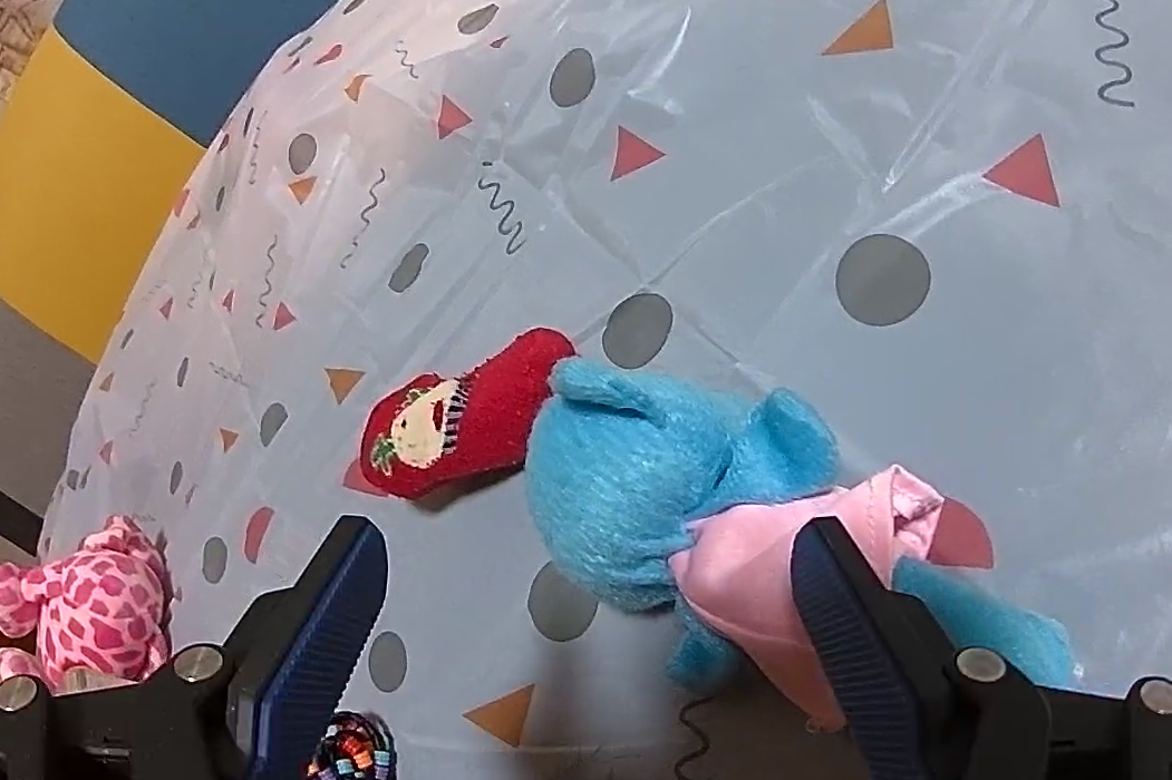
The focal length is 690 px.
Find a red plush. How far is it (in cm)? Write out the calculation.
Position in the image: (432, 432)
Endpoints: (454, 377), (492, 472)
Apparent size = √((492 - 454)² + (472 - 377)²) = 102 px
True size ≈ 3.9 cm
Distance from the camera = focal length · true size / apparent size = 690 · 3.9 / 102 = 26.4 cm
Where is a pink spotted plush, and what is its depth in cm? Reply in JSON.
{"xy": [97, 608], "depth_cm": 33.8}
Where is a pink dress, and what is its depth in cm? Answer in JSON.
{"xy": [735, 568], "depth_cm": 14.7}
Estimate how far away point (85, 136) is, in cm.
70.6
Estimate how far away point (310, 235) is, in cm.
43.8
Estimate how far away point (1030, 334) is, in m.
0.162
